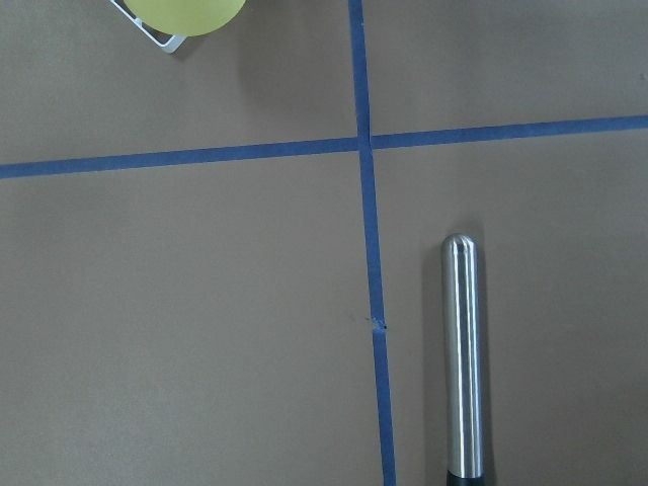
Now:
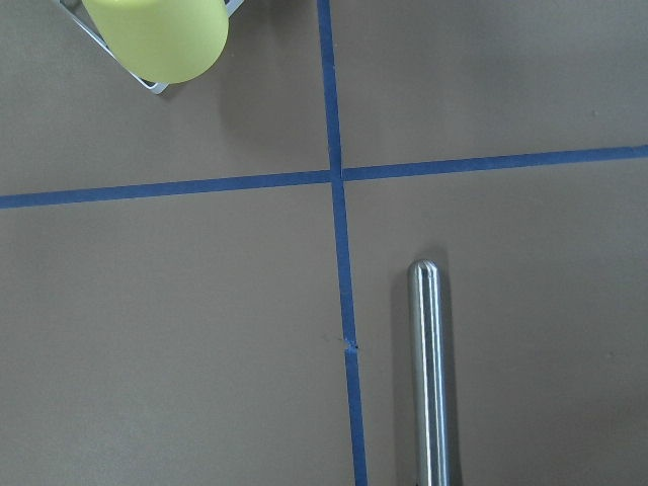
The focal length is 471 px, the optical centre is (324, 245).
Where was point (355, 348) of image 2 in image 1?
[384, 328]
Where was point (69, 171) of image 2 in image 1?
[75, 138]
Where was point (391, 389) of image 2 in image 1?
[421, 371]
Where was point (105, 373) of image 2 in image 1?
[118, 354]
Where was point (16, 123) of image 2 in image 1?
[16, 84]
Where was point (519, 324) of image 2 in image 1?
[558, 303]
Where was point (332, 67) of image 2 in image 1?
[361, 23]
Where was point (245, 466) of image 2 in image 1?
[267, 451]
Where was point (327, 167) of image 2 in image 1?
[355, 134]
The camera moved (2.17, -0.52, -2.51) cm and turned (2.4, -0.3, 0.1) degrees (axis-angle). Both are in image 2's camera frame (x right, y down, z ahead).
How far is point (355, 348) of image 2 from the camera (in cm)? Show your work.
Same point in image 1: (384, 328)
Lens distortion: small
With the camera's turn undone = (384, 328) rotated by (-2.4, 0.3, -0.1) degrees = (387, 348)
Disparity in x = 387 - 355 = 32 px
Pixels from centre = 387 - 324 = 63 px
Depth = (focal length * move right - pixels from centre * move ahead) / disparity = (471 * 2.17 - 63 * (-2.51)) / 32 = (1022.07 - (-158.13)) / 32 = 1180.2 / 32 = 36.9 cm
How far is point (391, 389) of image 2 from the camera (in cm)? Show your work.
Same point in image 1: (421, 371)
Lens distortion: small
With the camera's turn undone = (421, 371) rotated by (-2.4, 0.3, -0.1) degrees = (425, 392)
Disparity in x = 425 - 391 = 34 px
Pixels from centre = 425 - 324 = 101 px
Depth = (focal length * move right - pixels from centre * move ahead) / disparity = (471 * 2.17 - 101 * (-2.51)) / 34 = (1022.07 - (-253.51)) / 34 = 1275.58 / 34 = 37.5 cm
